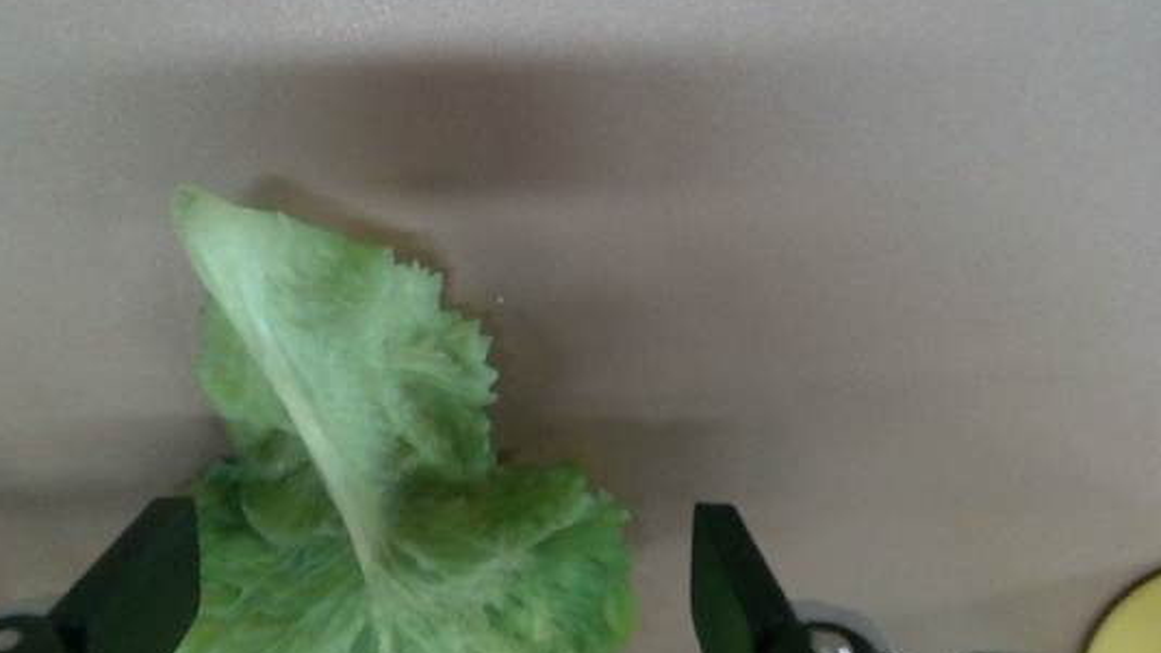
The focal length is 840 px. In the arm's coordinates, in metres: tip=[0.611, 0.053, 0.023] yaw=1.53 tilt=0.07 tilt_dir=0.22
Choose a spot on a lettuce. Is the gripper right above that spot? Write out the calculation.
Lettuce: at (404, 584)
Where the gripper would land: (455, 492)
Offset right in the image ≈ -0.010 m
Offset up in the image ≈ -0.018 m
Image right, in the arm's axes = (cos(yaw), sin(yaw)) = (cos(1.53), sin(1.53)) = (0.041, 0.999)
Image up, in the arm's axes = (-sin(yaw), cos(yaw)) = (-0.999, 0.041)
Move = offset right × image right + offset up × image up = -0.010 × (0.041, 0.999) + (-0.018) × (-0.999, 0.041) = (0.018, -0.011) m
New position = tip + move = (0.611, 0.053) + (0.018, -0.011) = (0.629, 0.042) m
Length of the move = √(0.018² + (-0.011)²) = 0.021 m
Lined up (within 0.02 m)? 0.021 ≥ 0.02, so no
